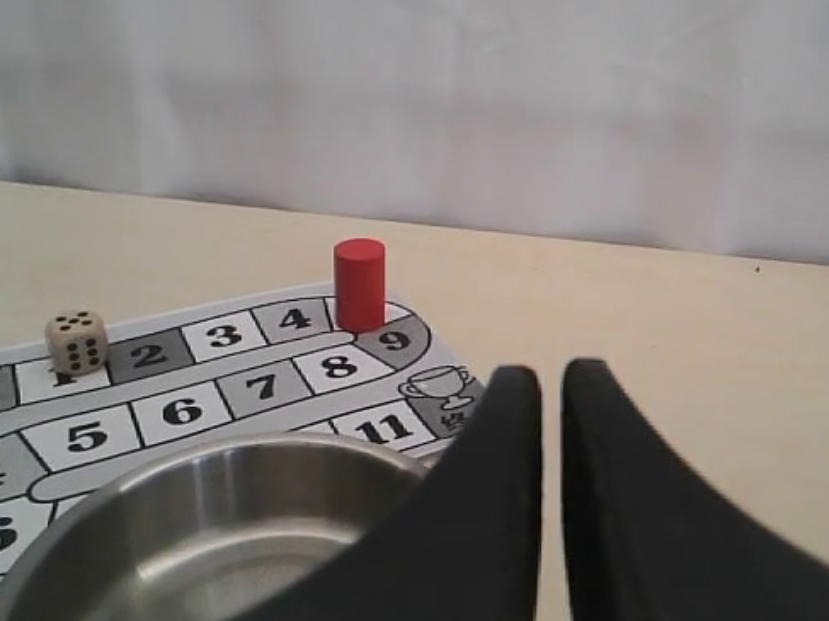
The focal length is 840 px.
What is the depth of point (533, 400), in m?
0.101
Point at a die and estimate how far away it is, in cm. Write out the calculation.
Location: (77, 344)
Edge pixels: (68, 314), (88, 373)
Apparent size = √((88 - 68)² + (373 - 314)²) = 62 px
Physical size ≈ 3.7 cm
Distance = focal length × physical size / apparent size = 840 × 3.7 / 62 = 50.1 cm
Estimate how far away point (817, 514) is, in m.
0.433
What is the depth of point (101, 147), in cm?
73.8
